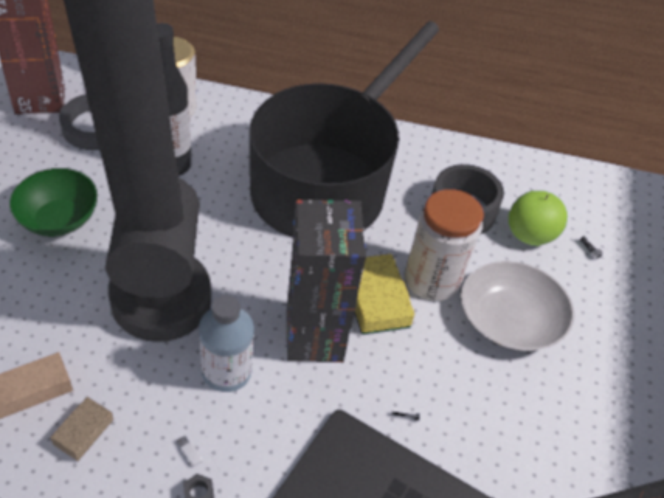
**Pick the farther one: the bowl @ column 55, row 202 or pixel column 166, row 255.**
My answer is the bowl @ column 55, row 202.

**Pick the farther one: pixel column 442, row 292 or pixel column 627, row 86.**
My answer is pixel column 627, row 86.

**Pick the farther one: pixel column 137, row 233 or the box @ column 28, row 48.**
My answer is the box @ column 28, row 48.

